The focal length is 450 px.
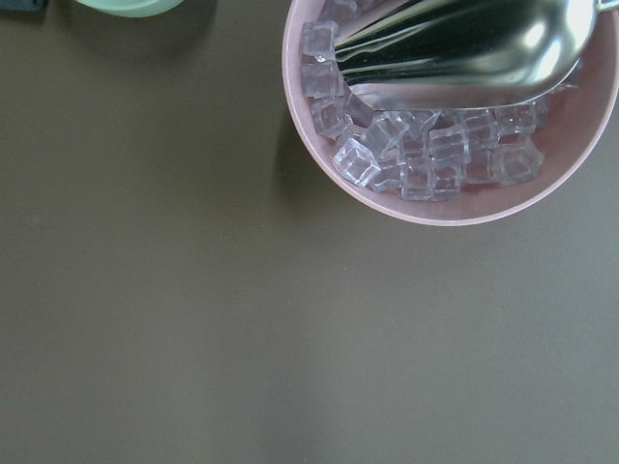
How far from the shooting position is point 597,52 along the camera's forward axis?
0.886ft

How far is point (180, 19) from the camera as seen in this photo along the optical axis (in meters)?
0.362

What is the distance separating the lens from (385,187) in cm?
30.8

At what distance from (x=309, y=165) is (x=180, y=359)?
194 mm

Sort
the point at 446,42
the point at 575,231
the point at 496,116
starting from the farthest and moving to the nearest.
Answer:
the point at 575,231, the point at 496,116, the point at 446,42

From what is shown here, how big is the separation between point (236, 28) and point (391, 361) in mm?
298

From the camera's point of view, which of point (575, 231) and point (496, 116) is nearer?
point (496, 116)

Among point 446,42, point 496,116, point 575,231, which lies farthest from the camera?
point 575,231

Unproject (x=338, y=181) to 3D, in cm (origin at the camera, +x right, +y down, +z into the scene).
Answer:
(1.7, -3.0, 27.1)

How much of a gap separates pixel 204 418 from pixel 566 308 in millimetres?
310

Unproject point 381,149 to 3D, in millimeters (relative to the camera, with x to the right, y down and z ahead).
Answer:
(48, -55, 305)

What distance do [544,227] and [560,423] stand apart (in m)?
0.161

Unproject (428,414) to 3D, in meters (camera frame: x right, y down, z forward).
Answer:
(0.097, 0.151, 0.368)

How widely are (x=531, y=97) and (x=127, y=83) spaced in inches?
11.91

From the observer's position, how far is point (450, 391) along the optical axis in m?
0.366

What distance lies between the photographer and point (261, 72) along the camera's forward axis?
361 millimetres

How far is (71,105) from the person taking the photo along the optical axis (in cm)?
36.9

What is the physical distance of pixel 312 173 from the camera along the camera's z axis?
1.193 ft

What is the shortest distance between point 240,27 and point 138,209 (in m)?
0.170

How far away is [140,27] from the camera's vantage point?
14.30 inches

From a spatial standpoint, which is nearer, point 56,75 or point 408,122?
point 408,122

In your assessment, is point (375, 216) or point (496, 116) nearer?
point (496, 116)

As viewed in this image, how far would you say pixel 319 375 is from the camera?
371mm
